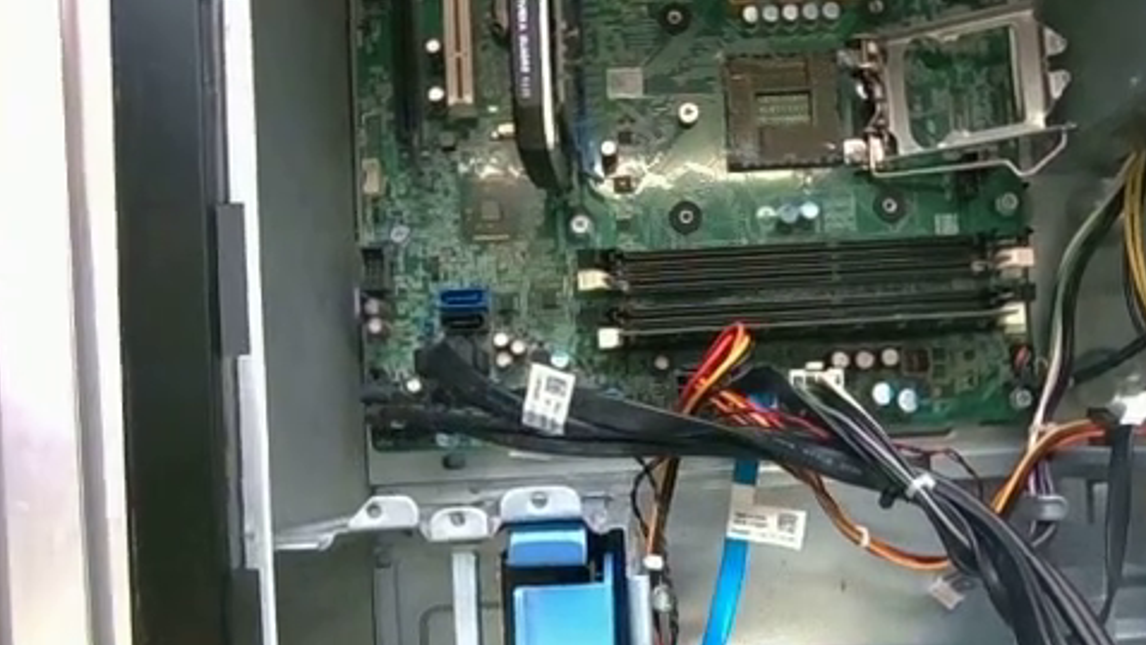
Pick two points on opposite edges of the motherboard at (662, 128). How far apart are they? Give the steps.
Real size ≈ 24.7 cm
Edges: (358, 128), (1053, 128)
Apparent size = 1053 - 358 = 695 px
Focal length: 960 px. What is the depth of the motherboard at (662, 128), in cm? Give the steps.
Depth = focal length · real size / apparent size = 960 · 24.7 / 695 = 34.1 cm
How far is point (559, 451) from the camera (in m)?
0.29
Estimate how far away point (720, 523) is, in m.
0.36
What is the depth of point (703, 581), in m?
0.36
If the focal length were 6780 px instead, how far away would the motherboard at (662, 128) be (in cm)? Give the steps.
Depth = focal length · real size / apparent size = 6780 · 24.7 / 695 = 241.0 cm
